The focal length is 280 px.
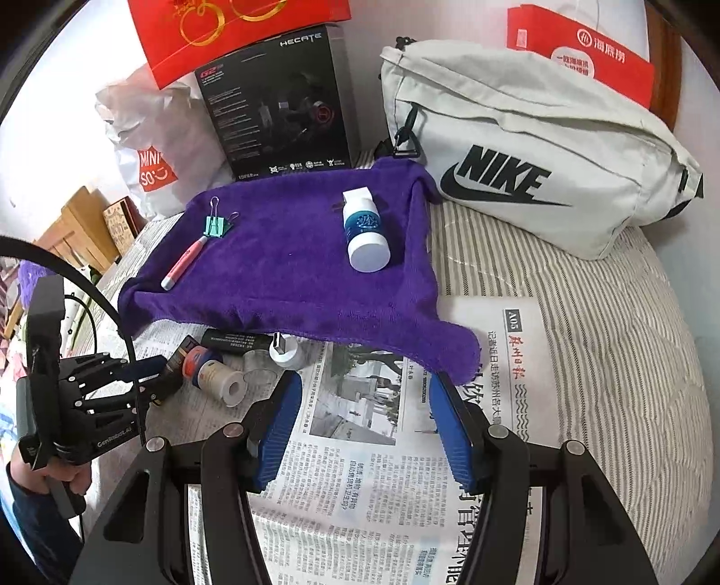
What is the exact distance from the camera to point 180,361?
21.2 centimetres

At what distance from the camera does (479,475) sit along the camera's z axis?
0.062m

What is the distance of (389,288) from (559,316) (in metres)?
0.158

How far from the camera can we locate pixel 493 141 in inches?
8.28

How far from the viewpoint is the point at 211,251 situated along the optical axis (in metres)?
0.308

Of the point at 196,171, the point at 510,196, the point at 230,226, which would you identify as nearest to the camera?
the point at 510,196

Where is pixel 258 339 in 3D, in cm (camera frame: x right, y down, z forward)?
(-8.8, 2.8, 21.5)

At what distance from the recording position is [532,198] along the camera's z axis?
0.727ft

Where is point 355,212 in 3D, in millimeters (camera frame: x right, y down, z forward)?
(-9, -89, 253)

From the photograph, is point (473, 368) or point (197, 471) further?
point (473, 368)

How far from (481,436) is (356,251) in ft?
0.602

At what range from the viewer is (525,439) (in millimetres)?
150

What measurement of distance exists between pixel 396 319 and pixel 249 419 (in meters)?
0.120

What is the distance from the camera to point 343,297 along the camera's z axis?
0.780ft

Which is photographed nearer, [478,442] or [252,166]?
[478,442]

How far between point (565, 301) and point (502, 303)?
73 mm

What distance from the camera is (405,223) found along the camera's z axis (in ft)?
0.934
